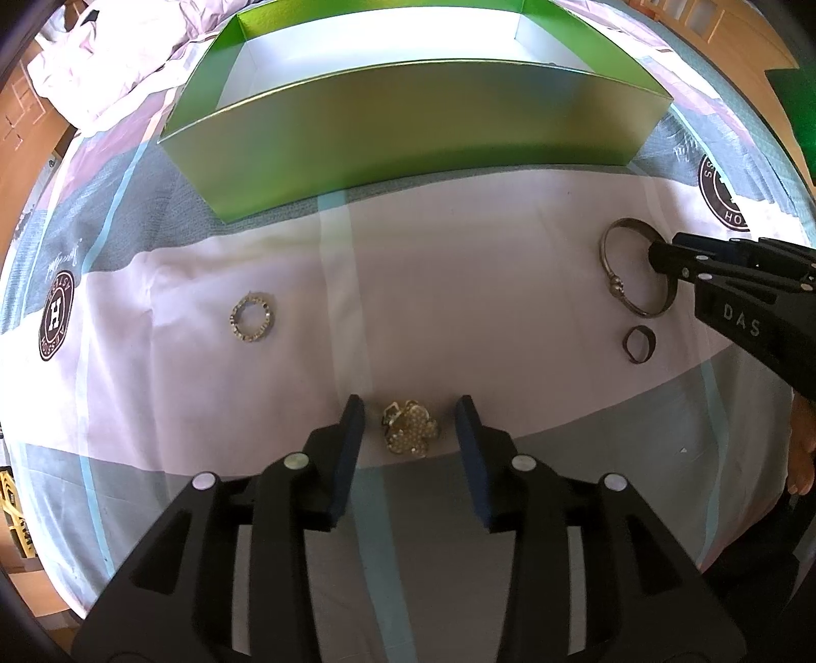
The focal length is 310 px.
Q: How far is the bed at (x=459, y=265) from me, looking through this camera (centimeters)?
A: 14 cm
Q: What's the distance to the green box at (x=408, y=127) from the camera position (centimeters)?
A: 12 cm
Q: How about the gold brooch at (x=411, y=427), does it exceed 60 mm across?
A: No
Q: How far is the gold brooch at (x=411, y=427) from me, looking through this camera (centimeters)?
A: 12 cm
